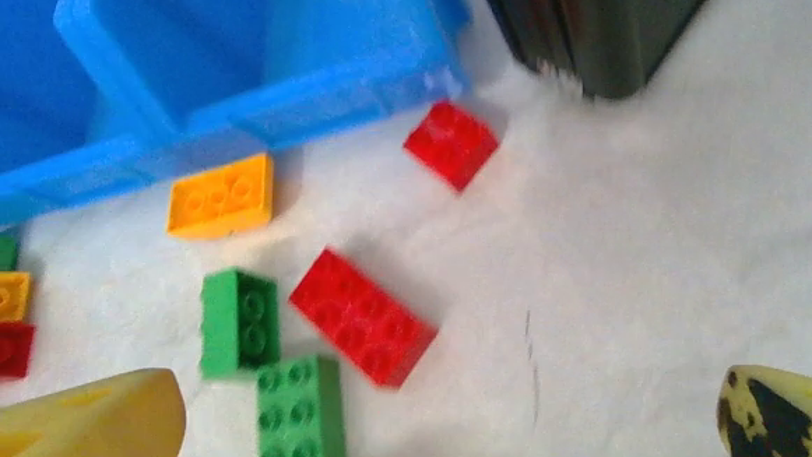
Operator: Sliding a ruler held flat across the picture from its top edge downward, which of the red lego @ (355, 313) or the orange brick @ (225, 200) does the ruler reach first?
Robot: the orange brick
Operator: Scanning the photo from its right edge to its left, does the centre come after or before the orange brick @ (225, 200)?
Robot: before
Operator: Would the orange brick @ (225, 200) be left of centre in a horizontally flipped copy of this image?
Robot: no
